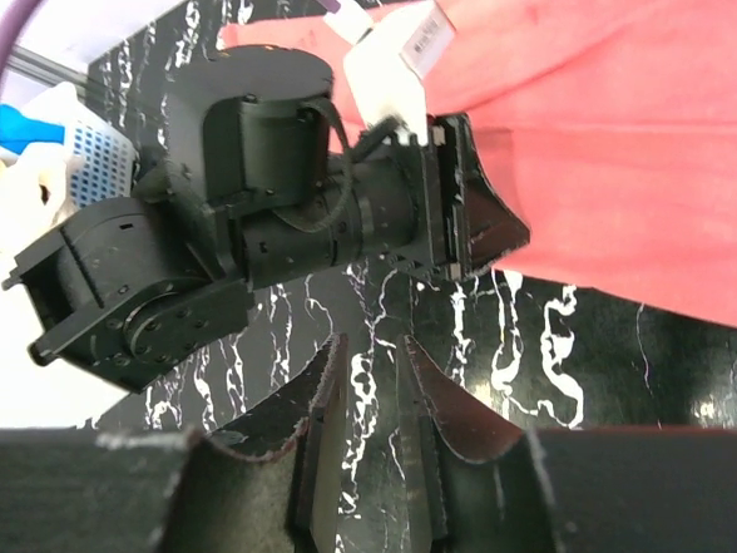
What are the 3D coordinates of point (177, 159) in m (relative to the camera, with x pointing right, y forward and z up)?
(-0.088, 0.228, 0.054)

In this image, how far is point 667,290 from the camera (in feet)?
1.01

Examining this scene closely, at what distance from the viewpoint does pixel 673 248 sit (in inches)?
12.21

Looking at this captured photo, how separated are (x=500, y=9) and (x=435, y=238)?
9.61 inches

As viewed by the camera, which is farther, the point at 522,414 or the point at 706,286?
the point at 522,414

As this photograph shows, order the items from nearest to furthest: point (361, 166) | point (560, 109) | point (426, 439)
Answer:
point (426, 439), point (361, 166), point (560, 109)

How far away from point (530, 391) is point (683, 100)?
0.731 feet

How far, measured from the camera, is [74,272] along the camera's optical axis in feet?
0.71

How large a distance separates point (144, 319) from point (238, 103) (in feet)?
0.32

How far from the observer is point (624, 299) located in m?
0.33

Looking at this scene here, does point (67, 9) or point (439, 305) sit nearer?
point (439, 305)

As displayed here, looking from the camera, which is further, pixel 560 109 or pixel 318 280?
pixel 318 280

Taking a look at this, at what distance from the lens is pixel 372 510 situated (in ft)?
1.34

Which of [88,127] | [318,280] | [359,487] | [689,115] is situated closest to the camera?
[689,115]

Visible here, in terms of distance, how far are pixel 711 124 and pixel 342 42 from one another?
33.8 centimetres

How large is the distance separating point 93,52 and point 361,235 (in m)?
0.76

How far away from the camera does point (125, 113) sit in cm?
73.1

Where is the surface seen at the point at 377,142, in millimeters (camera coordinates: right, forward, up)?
(6, 302, 82)

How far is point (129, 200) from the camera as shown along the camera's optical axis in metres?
0.24

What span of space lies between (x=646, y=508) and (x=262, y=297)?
1.651 ft

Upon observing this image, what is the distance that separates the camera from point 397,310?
1.391ft

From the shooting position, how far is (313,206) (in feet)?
0.85

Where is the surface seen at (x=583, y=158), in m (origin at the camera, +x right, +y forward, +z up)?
(0.155, 0.350, 0.085)
